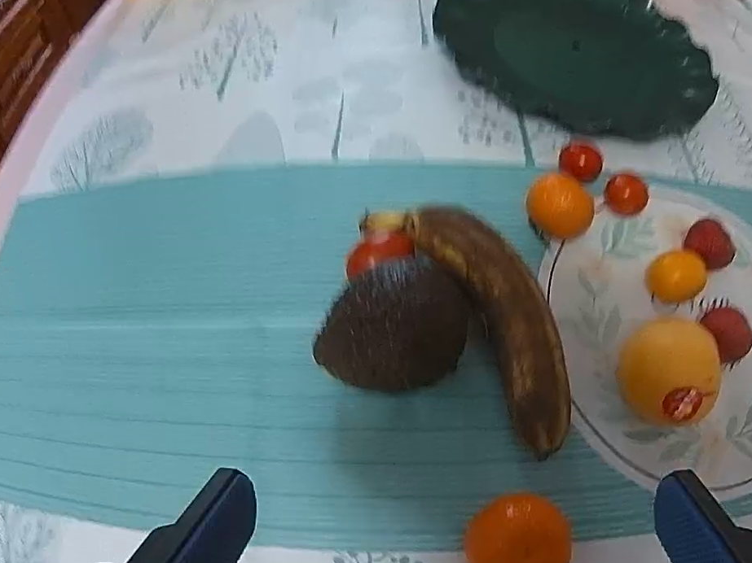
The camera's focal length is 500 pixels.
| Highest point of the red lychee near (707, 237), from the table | 1.1 in |
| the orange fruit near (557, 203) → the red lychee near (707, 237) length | 3.9 in |
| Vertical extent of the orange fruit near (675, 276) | 1.1 in |
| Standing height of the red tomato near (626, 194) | 0.9 in |
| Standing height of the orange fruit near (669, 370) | 1.9 in |
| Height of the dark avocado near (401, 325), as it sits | 2.2 in |
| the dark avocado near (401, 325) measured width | 2.4 in |
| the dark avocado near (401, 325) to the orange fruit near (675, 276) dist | 6.3 in |
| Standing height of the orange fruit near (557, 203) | 1.4 in |
